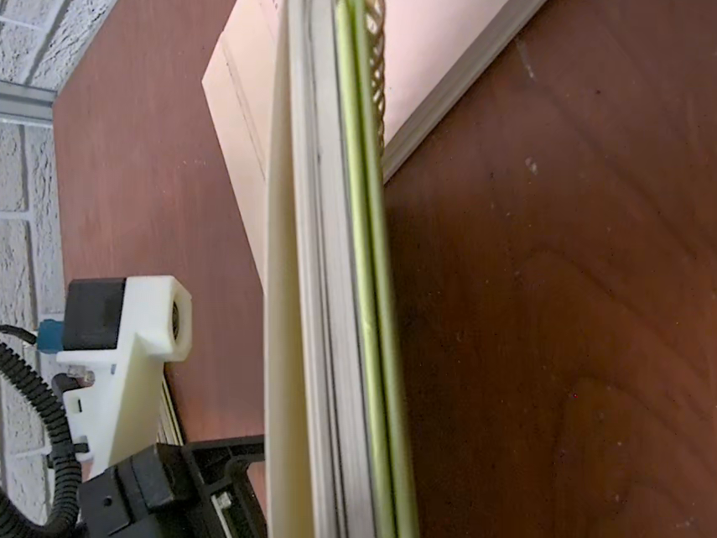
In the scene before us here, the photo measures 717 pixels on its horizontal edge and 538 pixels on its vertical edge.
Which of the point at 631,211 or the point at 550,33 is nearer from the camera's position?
the point at 631,211

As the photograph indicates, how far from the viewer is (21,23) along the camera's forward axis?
0.59 metres

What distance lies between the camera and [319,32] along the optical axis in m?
0.09

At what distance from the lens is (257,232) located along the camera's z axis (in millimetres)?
308

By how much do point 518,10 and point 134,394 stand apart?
0.704ft

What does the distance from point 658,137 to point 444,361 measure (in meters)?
0.10

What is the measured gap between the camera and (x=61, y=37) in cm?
61.7

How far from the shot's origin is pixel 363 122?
8.7 cm

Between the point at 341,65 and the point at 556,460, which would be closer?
the point at 341,65

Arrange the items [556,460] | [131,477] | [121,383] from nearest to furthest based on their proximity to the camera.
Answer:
[556,460], [131,477], [121,383]

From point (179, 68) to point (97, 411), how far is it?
0.24 metres

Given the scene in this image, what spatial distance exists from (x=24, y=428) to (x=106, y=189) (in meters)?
0.34

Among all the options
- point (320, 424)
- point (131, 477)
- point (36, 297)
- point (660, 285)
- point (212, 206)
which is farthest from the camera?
point (36, 297)

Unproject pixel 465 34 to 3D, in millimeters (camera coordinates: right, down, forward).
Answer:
(36, -72, 195)

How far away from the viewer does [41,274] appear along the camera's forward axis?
0.72m

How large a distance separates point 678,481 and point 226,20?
0.32 m

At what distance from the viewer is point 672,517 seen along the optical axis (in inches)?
5.84

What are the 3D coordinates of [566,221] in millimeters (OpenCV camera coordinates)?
(64, -13, 175)

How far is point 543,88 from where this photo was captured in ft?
0.60

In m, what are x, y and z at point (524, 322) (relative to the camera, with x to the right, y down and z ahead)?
(0.055, 0.017, 0.185)

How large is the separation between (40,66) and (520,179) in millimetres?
671

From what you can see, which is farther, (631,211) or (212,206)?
(212,206)

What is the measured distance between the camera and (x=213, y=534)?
21.5 centimetres
